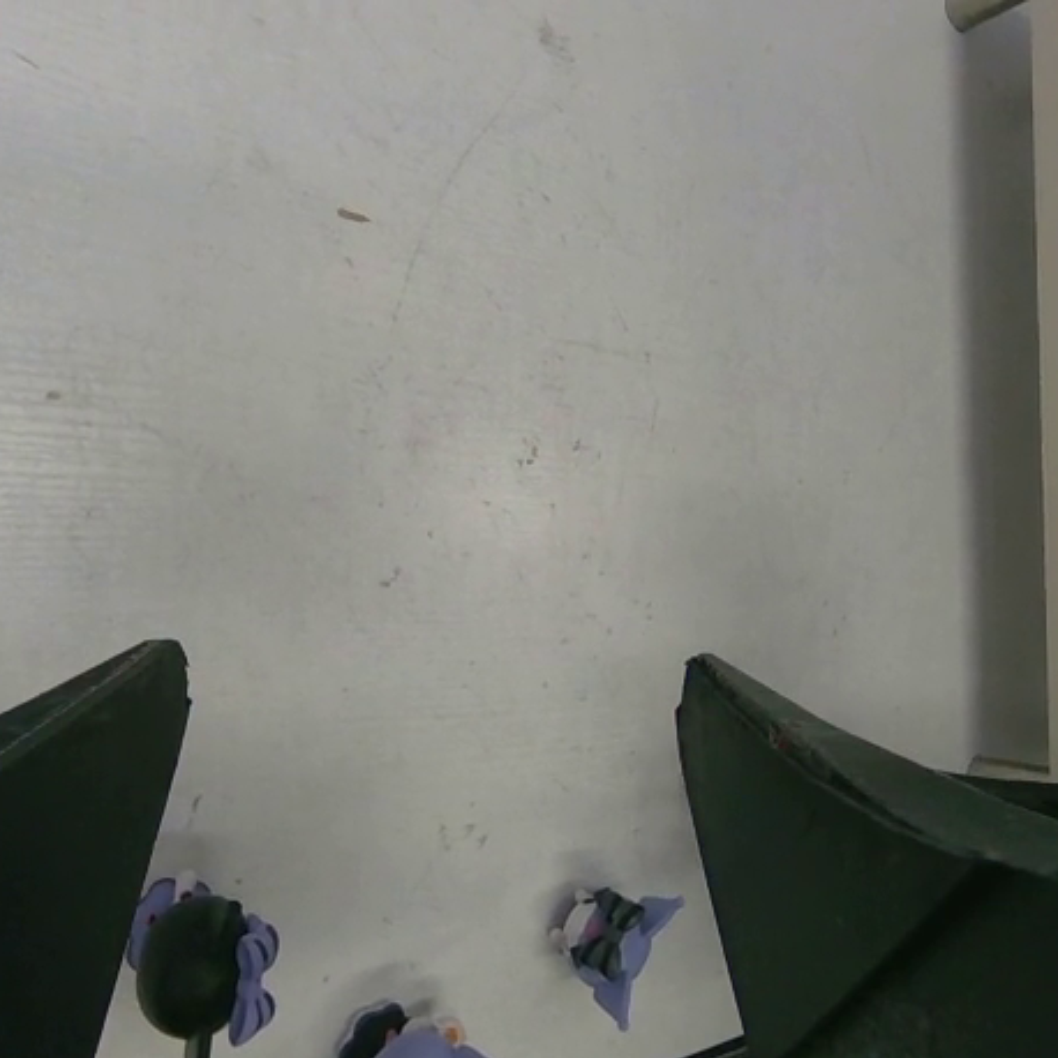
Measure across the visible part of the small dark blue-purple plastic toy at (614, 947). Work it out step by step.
Physical size ≈ 3.4 cm
Endpoints: (561, 923), (645, 961)
Size in pixels = √((645 − 561)² + (961 − 923)²) = 92 px
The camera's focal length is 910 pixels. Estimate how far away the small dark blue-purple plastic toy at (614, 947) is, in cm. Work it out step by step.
Depth = focal length × physical size ÷ size in pixels = 910 × 3.4 ÷ 92 = 33.6 cm
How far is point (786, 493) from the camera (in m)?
0.449
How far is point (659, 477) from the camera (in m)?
0.404
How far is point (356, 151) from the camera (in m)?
0.326
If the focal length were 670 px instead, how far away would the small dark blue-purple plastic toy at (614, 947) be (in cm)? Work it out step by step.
Depth = focal length × physical size ÷ size in pixels = 670 × 3.4 ÷ 92 = 24.8 cm
